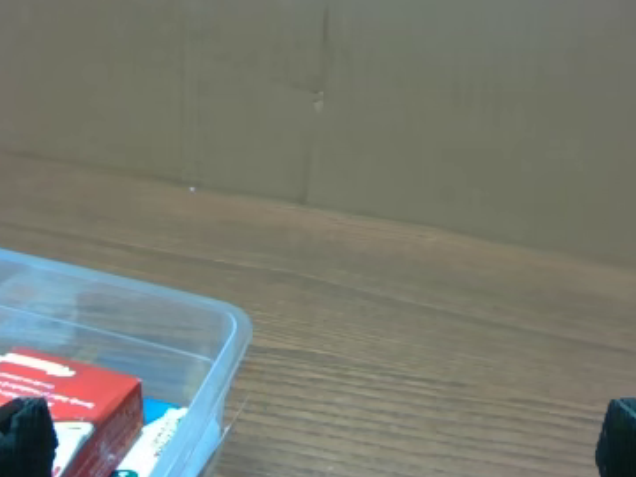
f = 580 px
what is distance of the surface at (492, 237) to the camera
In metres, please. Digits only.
0.631
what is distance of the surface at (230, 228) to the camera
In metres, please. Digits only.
0.574
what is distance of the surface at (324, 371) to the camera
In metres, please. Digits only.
0.400
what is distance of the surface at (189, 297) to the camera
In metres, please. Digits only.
0.291
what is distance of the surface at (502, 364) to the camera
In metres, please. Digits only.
0.430
